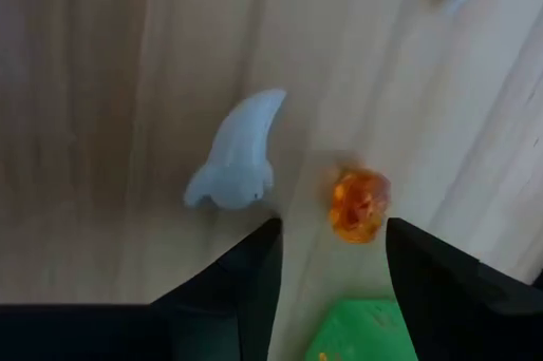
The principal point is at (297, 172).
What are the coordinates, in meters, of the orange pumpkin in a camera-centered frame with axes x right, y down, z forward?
(0.019, 0.011, 0.113)
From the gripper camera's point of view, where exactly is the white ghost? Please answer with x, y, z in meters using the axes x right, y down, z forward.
(-0.017, -0.002, 0.092)
